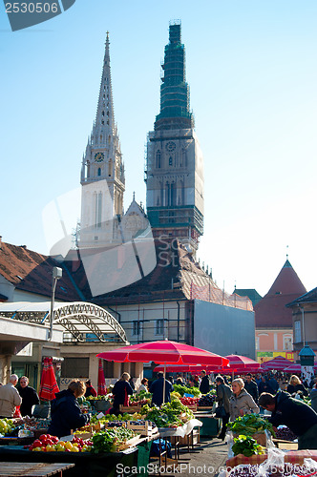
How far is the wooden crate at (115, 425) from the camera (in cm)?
960.2
